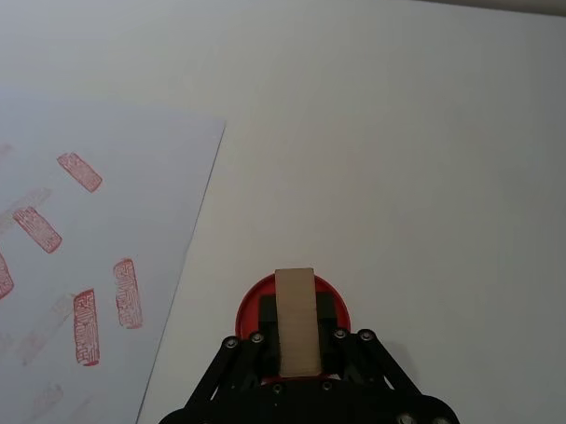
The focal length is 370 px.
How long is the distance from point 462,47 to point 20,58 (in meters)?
0.367

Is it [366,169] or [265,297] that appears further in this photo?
[366,169]

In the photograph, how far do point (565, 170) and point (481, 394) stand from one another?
0.582 feet

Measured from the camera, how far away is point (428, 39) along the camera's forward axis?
0.314 metres

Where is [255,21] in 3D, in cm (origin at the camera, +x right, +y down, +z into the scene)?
(-2.4, -16.5, 31.7)

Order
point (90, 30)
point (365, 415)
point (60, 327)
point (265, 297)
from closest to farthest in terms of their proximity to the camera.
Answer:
1. point (365, 415)
2. point (265, 297)
3. point (60, 327)
4. point (90, 30)

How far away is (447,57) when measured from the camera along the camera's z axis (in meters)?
0.307

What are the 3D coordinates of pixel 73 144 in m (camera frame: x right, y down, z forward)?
(-0.149, -0.048, 0.260)

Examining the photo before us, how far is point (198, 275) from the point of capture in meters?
0.223

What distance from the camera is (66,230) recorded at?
23.2cm

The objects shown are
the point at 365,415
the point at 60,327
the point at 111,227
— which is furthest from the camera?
the point at 111,227

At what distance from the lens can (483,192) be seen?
256mm

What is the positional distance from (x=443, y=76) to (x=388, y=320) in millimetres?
206

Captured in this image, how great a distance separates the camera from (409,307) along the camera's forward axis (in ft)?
0.718

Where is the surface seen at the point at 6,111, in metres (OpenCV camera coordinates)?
(-0.206, -0.075, 0.271)

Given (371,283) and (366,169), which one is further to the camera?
(366,169)

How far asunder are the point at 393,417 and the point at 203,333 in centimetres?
13.2

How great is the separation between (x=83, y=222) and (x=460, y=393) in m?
0.246

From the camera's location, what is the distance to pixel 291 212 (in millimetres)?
244

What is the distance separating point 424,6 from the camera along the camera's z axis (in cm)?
33.0

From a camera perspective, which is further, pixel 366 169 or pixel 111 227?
pixel 366 169

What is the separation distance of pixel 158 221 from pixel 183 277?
0.042 m

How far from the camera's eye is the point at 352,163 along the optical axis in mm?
262
